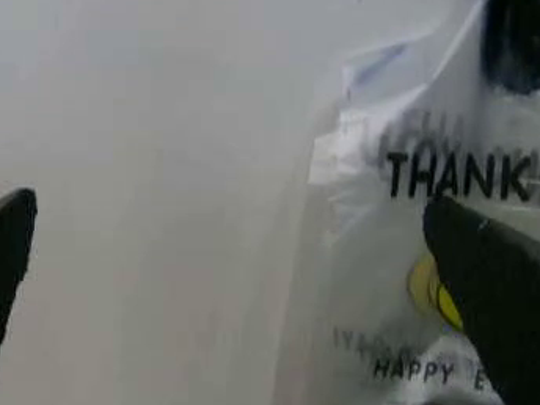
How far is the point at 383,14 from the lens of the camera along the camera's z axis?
0.480 meters

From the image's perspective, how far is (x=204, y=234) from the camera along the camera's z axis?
1.656 feet

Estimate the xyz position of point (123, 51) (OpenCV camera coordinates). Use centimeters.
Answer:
(-13.8, -10.7, 46.7)

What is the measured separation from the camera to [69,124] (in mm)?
475

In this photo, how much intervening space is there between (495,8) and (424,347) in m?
0.229

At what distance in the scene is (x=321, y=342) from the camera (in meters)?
0.479

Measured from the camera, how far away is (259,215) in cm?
50.6

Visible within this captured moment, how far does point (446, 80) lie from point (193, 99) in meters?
0.219

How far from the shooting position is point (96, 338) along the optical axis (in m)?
0.517

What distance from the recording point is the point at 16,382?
520mm

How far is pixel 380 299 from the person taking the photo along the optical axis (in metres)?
0.482

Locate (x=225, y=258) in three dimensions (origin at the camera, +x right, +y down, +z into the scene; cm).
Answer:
(-4.6, 4.1, 51.1)

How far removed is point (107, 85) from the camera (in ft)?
1.546

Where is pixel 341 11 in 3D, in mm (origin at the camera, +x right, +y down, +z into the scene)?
(62, -129, 477)

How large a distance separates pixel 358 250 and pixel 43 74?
12.51 inches

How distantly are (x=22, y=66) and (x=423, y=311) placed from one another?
41.3 centimetres

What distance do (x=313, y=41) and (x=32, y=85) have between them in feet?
0.879

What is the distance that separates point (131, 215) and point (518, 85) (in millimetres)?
355
